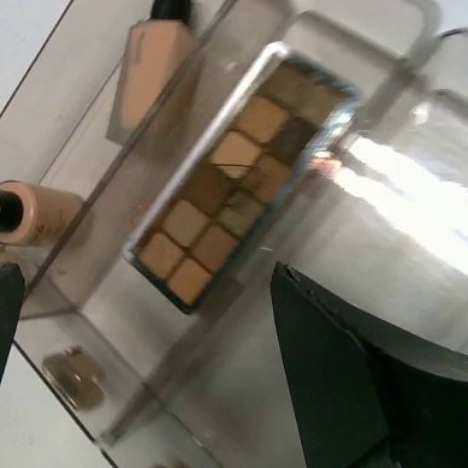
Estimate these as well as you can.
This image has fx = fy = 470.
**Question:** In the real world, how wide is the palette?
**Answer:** 5.0 cm

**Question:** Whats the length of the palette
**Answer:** 12.8 cm

